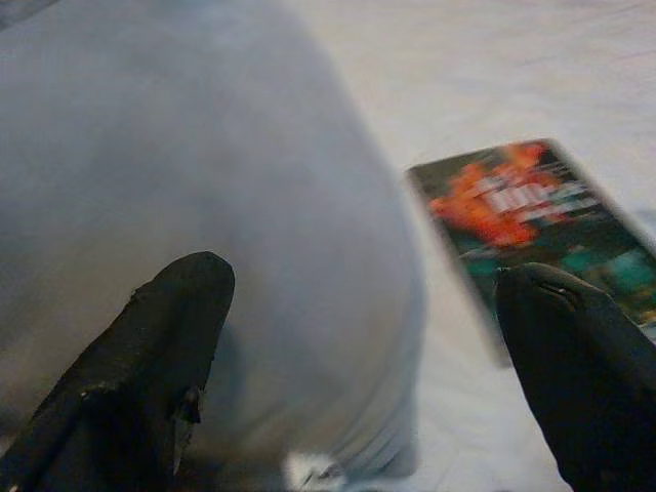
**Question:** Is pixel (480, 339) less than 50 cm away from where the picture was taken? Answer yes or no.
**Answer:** Yes.

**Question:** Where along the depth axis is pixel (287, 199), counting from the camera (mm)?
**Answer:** 150 mm.

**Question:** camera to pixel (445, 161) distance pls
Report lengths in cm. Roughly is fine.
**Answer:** 40 cm.

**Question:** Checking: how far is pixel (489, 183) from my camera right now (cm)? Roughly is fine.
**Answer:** 37 cm.

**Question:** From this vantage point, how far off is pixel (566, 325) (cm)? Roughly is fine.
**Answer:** 7 cm.

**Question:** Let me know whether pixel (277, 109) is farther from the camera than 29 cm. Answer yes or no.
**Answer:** No.

